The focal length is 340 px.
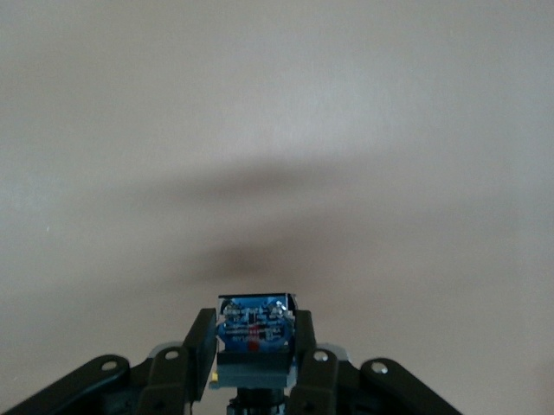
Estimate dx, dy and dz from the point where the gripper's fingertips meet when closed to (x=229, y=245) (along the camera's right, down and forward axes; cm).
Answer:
(-3.5, -2.5, 15.1)

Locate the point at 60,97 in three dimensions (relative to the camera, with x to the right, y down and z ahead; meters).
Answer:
(-0.193, -0.098, 0.292)

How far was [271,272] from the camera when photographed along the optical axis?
0.319 m

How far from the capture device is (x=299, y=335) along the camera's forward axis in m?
0.133

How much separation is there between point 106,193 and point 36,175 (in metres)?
0.065

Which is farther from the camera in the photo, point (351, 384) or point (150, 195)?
point (150, 195)

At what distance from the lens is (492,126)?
0.295 m

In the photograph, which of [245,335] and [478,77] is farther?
[478,77]

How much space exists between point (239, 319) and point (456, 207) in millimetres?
246

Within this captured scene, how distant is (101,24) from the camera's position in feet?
0.924

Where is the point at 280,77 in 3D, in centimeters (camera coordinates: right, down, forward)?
(0.1, -11.4, 28.8)

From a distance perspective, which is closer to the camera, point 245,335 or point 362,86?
point 245,335

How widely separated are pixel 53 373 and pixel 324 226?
312 millimetres

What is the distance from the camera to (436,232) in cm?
31.1

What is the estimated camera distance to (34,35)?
0.930ft

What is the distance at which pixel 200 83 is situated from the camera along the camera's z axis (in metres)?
0.290

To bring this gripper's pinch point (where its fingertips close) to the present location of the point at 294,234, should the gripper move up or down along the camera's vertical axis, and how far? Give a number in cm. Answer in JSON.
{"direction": "up", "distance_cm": 3.6}

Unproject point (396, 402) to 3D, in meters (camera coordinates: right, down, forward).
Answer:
(0.033, 0.055, 0.094)

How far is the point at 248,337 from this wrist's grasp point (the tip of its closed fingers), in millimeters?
18

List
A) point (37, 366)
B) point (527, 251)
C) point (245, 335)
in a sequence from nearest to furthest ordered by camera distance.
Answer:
point (245, 335) → point (527, 251) → point (37, 366)

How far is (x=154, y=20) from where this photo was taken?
0.281 meters

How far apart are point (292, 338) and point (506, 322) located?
290 mm

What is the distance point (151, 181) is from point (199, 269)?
0.093m

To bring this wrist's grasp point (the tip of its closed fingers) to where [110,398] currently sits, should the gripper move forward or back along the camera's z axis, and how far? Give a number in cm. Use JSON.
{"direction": "back", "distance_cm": 6.3}

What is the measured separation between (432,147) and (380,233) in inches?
3.55

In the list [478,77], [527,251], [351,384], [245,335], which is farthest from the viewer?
[527,251]

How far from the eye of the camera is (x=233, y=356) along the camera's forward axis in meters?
0.141
